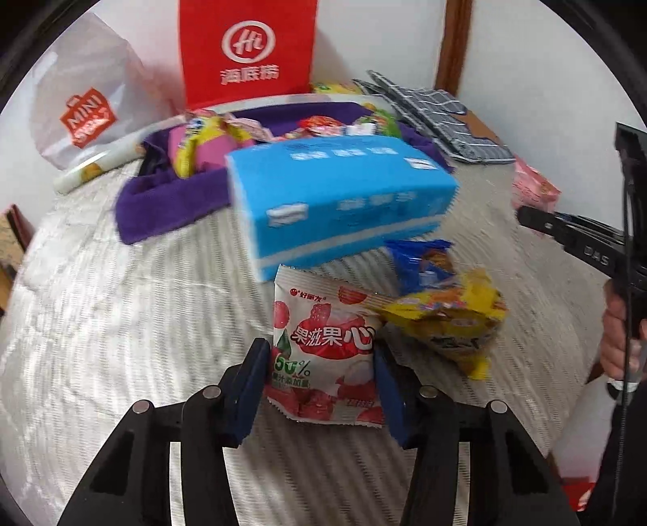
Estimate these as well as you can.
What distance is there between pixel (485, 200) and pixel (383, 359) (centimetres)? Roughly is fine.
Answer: ~28 centimetres
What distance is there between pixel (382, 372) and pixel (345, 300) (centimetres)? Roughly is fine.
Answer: ~4 centimetres
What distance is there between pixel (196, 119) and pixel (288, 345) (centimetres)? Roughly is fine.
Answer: ~23 centimetres
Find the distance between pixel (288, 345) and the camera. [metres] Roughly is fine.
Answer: 0.10 metres from the camera.
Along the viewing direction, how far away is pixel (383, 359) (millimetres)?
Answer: Somewhere near 95 millimetres.
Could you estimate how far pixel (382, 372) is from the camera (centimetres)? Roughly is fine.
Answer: The camera is 9 centimetres from pixel (382, 372).
